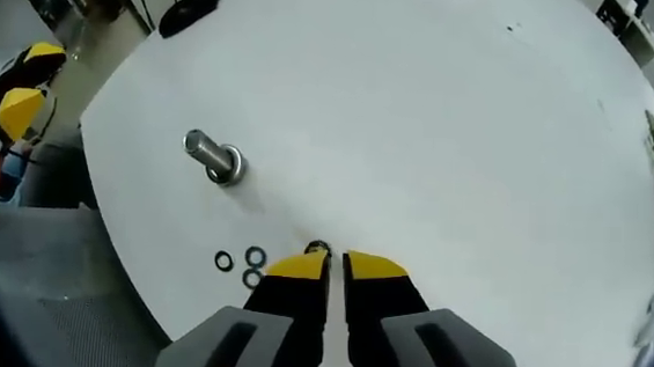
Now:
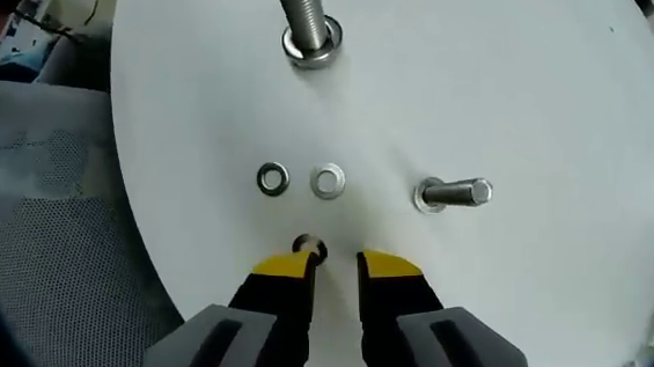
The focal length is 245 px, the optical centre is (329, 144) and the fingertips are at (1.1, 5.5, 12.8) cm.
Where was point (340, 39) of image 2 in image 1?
[243, 161]
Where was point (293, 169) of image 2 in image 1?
[234, 252]
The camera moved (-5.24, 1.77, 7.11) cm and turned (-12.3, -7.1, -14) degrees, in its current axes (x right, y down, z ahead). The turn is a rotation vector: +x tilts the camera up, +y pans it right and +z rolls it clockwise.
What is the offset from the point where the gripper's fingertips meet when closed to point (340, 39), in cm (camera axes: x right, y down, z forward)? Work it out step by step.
In image 1: (243, 161)
Lens distortion: too large to triangulate
Estimated depth ≈ 13.5 cm
Right of the camera ≈ 0.7 cm
Down from the camera ≈ -6.2 cm
Offset = (right, down, depth) − fingertips = (0.7, -6.2, 13.5) − (1.1, 5.5, 12.8) = (-0.4, -11.7, 0.7) cm
Is that point where the fingertips would close? no
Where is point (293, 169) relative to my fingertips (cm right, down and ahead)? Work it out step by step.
In image 1: (234, 252)
Lens distortion: too large to triangulate
Estimated depth ≈ 13.7 cm
Right of the camera = (x − centre x) × depth / focal length = (293 − 329) × 13.7 / 245 = -2.0 cm
Down from the camera = (y − centre y) × depth / focal length = (169 − 144) × 13.7 / 245 = 1.4 cm
Offset = (right, down, depth) − fingertips = (-2.0, 1.4, 13.7) − (1.1, 5.5, 12.8) = (-3.1, -4.1, 0.9) cm
Is that point where the fingertips would close? no
